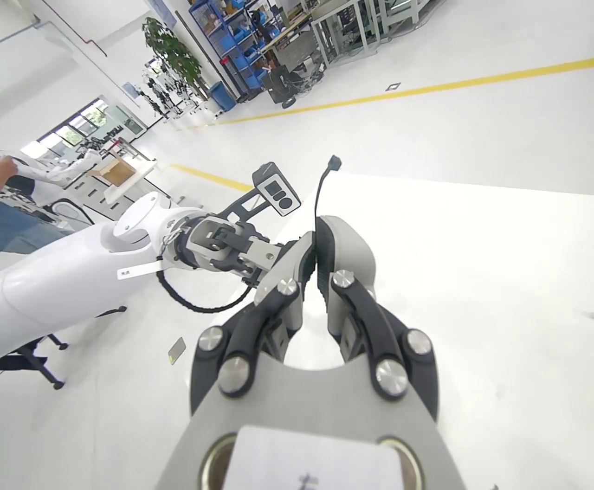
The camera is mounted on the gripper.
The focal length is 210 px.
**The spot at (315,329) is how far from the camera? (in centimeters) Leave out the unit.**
35.9

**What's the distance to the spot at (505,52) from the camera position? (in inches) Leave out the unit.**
65.5

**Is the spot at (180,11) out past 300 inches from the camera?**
no

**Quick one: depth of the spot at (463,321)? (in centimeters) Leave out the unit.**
27.9

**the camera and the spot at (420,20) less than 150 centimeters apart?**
no

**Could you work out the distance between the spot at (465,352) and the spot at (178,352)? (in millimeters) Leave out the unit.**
1737

